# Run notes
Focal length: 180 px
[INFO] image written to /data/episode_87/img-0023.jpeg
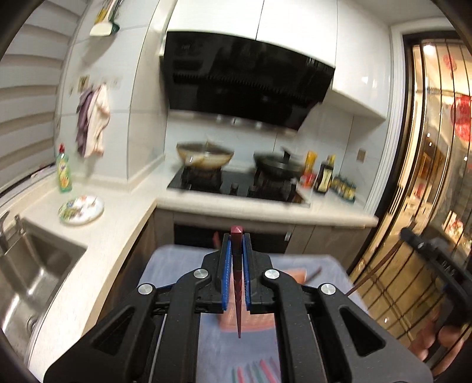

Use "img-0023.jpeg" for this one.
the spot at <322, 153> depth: 1.352 meters
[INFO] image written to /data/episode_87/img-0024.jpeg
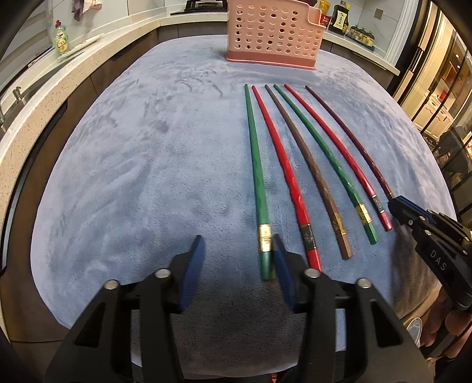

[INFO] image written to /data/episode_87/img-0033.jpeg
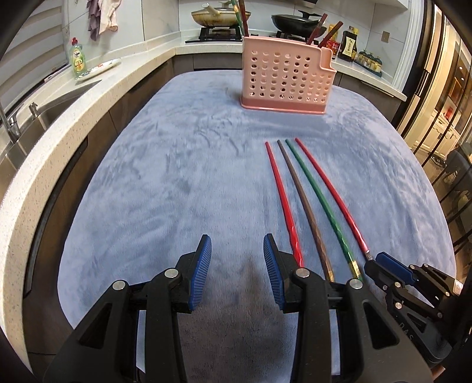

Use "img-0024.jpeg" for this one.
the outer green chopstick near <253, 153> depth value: 0.163 meters
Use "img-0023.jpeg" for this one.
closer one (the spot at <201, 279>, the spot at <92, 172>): the spot at <201, 279>
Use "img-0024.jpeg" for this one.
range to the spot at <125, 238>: 0.118 meters
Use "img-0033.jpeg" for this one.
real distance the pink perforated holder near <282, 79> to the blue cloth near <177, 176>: 0.252 meters
